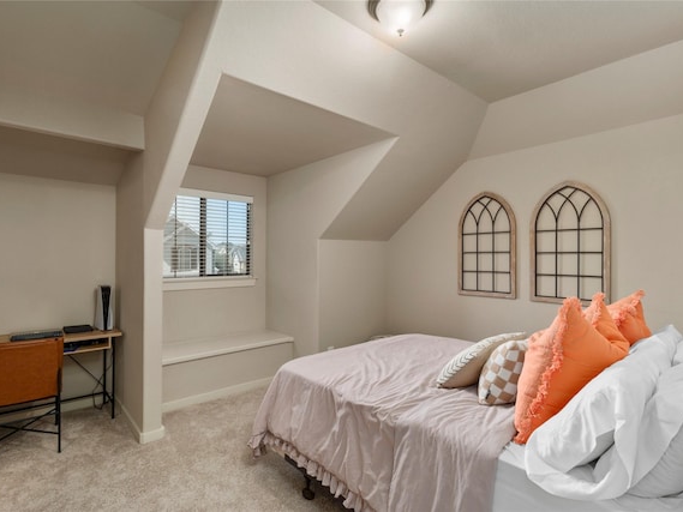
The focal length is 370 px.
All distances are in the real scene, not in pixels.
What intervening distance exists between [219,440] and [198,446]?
0.46 ft

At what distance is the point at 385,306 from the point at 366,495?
9.63 ft

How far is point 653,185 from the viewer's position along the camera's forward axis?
9.13ft

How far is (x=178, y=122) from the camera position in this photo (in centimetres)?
214

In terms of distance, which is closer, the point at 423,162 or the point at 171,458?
the point at 171,458

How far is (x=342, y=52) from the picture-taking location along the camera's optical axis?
7.33 ft

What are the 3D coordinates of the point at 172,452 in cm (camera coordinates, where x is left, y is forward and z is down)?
(113, 248, 132)

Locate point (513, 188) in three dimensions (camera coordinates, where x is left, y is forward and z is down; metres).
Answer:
(-1.58, 3.48, -0.62)

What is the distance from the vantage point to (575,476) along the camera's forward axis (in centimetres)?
112

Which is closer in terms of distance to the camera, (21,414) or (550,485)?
(550,485)

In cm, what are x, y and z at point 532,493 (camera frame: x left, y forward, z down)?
(-61, 121, 76)

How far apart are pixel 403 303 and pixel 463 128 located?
198cm

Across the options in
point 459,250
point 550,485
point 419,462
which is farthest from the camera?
point 459,250

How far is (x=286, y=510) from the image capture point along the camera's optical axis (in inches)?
75.3

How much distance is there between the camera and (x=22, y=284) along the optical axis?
2.94m

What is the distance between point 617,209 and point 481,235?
1.08 meters

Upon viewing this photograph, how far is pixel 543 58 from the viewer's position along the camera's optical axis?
2.48m

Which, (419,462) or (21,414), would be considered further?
(21,414)

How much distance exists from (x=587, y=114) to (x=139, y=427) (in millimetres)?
4077

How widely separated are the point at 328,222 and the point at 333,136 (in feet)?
2.96

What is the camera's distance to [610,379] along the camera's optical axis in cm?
118

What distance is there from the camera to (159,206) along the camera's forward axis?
8.22 feet

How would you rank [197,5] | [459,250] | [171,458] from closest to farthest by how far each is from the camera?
[197,5] → [171,458] → [459,250]
